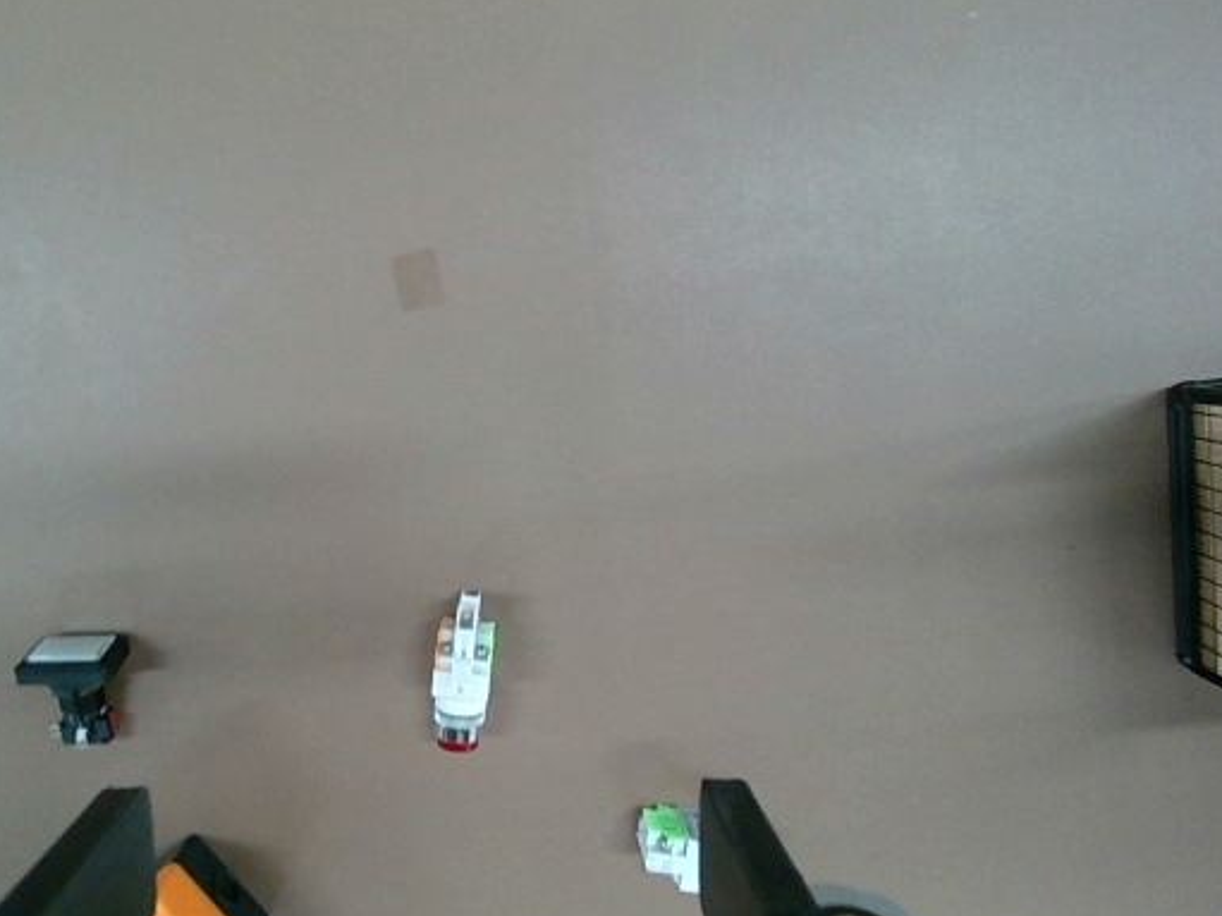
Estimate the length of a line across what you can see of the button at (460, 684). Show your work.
Actual span ~ 8.4 cm
Opposite edges: (454, 748), (471, 591)
Span in pixels = sqrt((471 - 454)**2 + (748 - 591)**2) = 158 px
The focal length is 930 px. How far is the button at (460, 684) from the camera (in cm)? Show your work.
Depth = focal length * actual span / span in pixels = 930 * 8.4 / 158 = 49.4 cm
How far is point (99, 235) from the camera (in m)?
0.491
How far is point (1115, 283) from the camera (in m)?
0.479
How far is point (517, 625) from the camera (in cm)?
51.6
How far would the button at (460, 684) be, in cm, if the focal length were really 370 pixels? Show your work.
Depth = focal length * actual span / span in pixels = 370 * 8.4 / 158 = 19.7 cm
